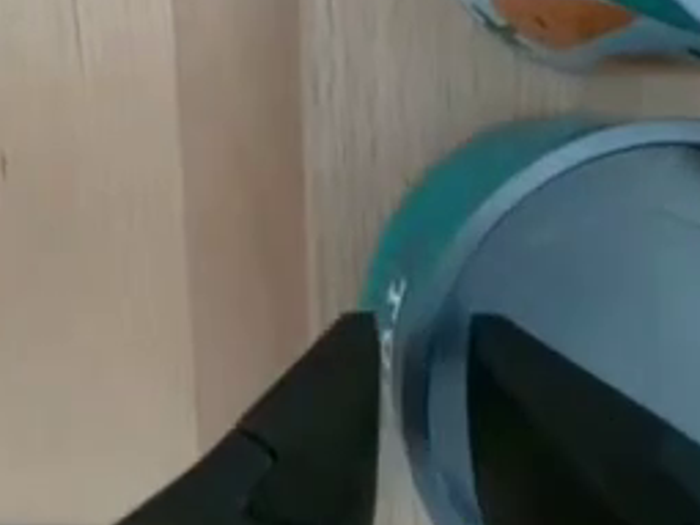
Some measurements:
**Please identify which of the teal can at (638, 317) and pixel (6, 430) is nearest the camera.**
The teal can at (638, 317) is in front.

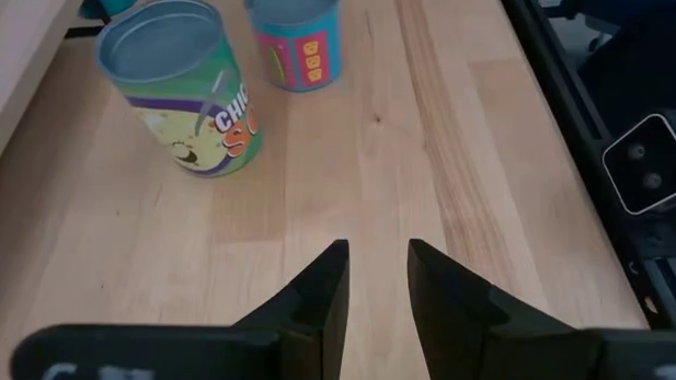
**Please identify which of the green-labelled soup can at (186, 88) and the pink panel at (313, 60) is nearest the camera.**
The green-labelled soup can is in front.

